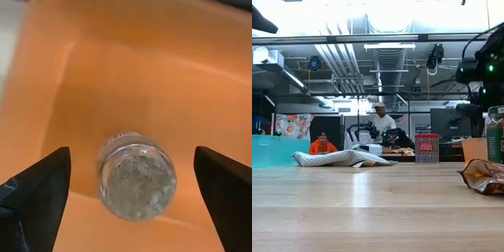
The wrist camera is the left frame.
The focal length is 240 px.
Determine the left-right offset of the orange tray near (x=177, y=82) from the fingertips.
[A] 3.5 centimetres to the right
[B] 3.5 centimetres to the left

[A]

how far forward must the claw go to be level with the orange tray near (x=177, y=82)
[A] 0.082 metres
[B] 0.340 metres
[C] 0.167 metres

[A]

